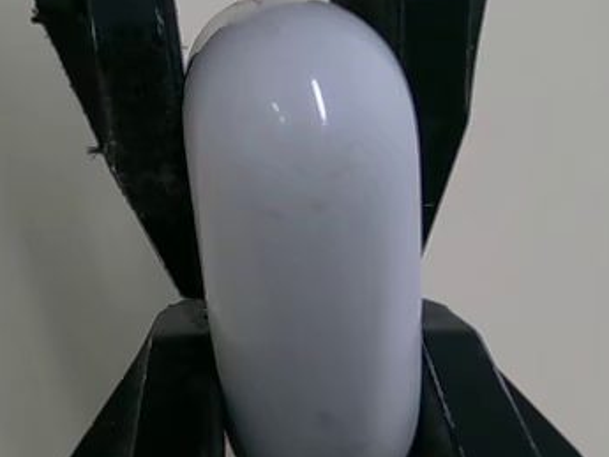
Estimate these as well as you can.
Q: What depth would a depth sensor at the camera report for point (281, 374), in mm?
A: 63 millimetres.
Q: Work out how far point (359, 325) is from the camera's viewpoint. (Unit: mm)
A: 62 millimetres.
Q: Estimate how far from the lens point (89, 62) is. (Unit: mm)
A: 67 millimetres.
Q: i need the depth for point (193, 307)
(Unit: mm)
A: 76 millimetres.
